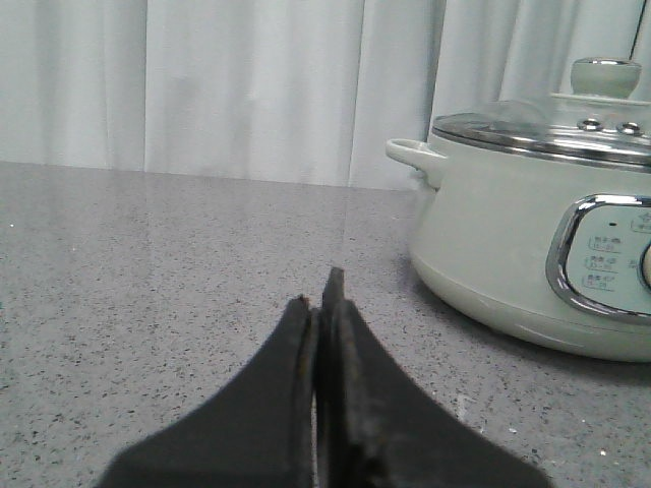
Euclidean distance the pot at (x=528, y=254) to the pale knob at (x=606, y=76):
0.154 m
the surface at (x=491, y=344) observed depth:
0.345 m
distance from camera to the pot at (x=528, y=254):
0.310 m
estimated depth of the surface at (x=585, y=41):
0.713 m
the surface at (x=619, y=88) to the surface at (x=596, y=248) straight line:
0.146 m
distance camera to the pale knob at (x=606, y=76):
0.360 m
